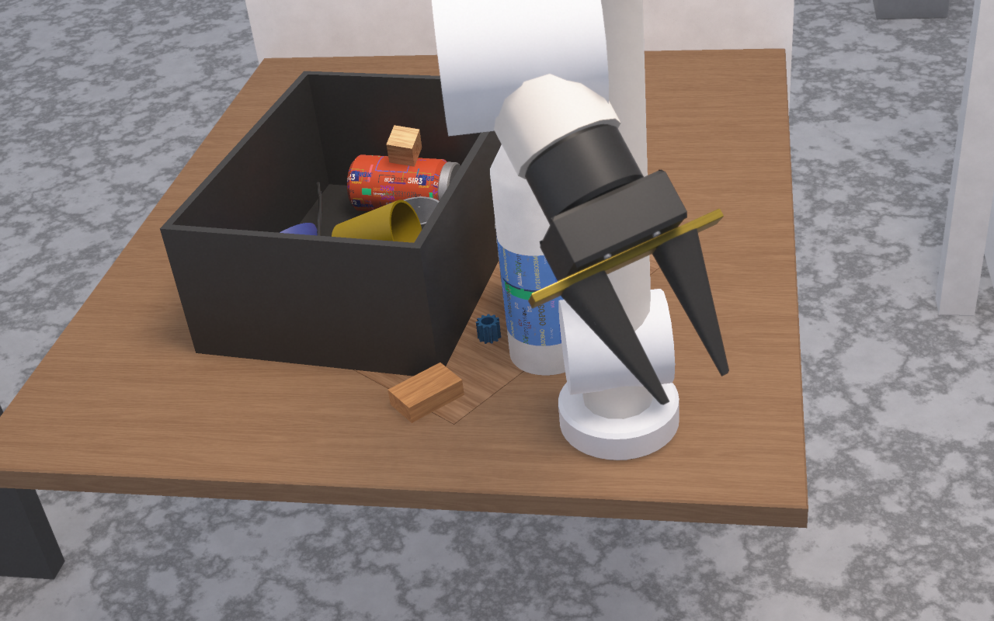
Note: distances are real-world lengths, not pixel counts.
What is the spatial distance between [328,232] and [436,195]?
15.5 centimetres

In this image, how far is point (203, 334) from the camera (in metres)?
1.44

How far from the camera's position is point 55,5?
5047mm

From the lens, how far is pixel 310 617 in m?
2.29

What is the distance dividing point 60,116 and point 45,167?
0.37m

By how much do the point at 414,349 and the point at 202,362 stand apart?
26.3cm

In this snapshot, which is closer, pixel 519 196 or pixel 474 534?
pixel 519 196

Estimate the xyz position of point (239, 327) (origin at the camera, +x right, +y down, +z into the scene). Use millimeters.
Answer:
(-290, 19, 1418)

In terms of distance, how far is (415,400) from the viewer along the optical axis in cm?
132.0

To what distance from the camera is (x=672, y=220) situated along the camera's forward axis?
75.2 cm

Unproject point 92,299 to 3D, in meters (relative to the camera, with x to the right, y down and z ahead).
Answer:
(-0.509, -0.014, 1.580)

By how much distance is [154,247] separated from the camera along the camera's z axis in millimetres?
1670

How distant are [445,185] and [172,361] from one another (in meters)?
0.41

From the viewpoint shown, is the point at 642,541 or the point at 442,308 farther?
the point at 642,541

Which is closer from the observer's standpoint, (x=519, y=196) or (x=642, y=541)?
(x=519, y=196)

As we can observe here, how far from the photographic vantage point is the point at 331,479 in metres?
1.26

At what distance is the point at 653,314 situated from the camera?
1.19 metres

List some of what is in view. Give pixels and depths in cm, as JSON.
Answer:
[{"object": "cube", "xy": [404, 146], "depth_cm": 160.0}, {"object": "jar", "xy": [396, 180], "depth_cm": 162.3}]
